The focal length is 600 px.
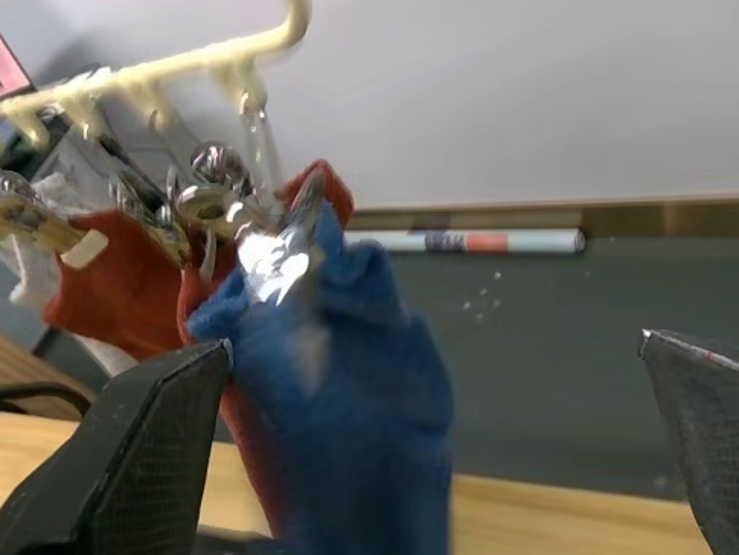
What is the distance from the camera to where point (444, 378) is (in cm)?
15.3

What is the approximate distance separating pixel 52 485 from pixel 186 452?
2.2 centimetres

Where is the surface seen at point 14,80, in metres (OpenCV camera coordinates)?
(-0.660, -0.367, 1.118)

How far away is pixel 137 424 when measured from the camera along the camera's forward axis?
70mm

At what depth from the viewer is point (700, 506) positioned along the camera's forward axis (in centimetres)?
8.2

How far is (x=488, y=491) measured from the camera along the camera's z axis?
32.0cm

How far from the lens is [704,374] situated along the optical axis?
83 mm

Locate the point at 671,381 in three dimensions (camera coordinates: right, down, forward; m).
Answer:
(0.047, 0.016, 0.091)

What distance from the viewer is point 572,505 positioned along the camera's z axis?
0.30 meters

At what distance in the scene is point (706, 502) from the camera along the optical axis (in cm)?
8.0

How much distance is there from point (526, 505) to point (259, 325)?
243 millimetres

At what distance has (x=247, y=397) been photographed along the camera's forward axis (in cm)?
11.0

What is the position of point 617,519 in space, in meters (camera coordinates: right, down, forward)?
(0.122, 0.118, 0.283)

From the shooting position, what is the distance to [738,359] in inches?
3.08

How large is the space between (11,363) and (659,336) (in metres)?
0.61
